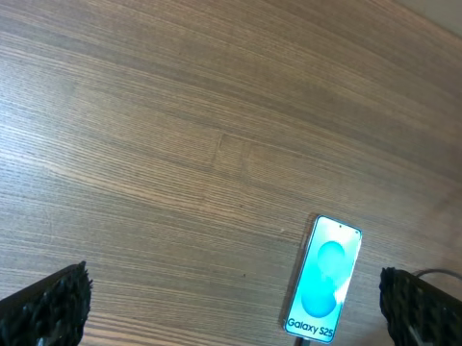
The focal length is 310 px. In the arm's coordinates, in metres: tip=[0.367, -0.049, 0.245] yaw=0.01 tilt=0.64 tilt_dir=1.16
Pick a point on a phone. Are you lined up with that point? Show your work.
Phone: pixel (333, 245)
Spot straight below the gripper: (170, 232)
Error right in the picture ≈ 0.201 m
Error up in the picture ≈ -0.018 m
Picture right, in the arm's axes = (cos(yaw), sin(yaw)) = (cos(0.01), sin(0.01)) = (1.000, 0.010)
Picture up, in the arm's axes = (-sin(yaw), cos(yaw)) = (-0.010, 1.000)
Move = error right · picture right + error up · picture up = 0.201 · (1.000, 0.010) + (-0.018) · (-0.010, 1.000) = (0.201, -0.016) m
Target = tip + move = (0.367, -0.049) + (0.201, -0.016) = (0.568, -0.065) m
Length of the move = √(0.201² + (-0.016)²) = 0.202 m
Lined up (within 0.02 m)? 0.202 ≥ 0.02, so no
